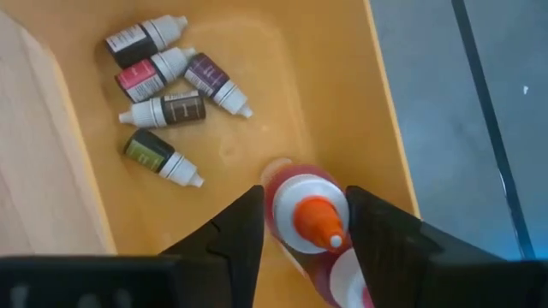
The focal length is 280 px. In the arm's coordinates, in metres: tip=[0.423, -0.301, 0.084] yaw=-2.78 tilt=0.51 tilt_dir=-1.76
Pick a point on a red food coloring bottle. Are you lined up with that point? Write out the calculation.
Red food coloring bottle: at (308, 210)
Where the gripper would land: (301, 200)
Gap right in the picture ≈ -0.004 m
Gap up in the picture ≈ -0.002 m
Picture right, in the arm's axes = (cos(yaw), sin(yaw)) = (cos(-2.78), sin(-2.78)) = (-0.935, -0.354)
Picture up, in the arm's axes = (-sin(yaw), cos(yaw)) = (0.354, -0.935)
Move = gap right × picture right + gap up × picture up = -0.004 × (-0.935, -0.354) + (-0.002) × (0.354, -0.935) = (0.003, 0.003) m
Target = tip + move = (0.423, -0.301) + (0.003, 0.003) = (0.426, -0.298) m
Distance to move = √(0.003² + 0.003²) = 0.004 m
Lined up (within 0.02 m)? 0.004 < 0.02, so yes
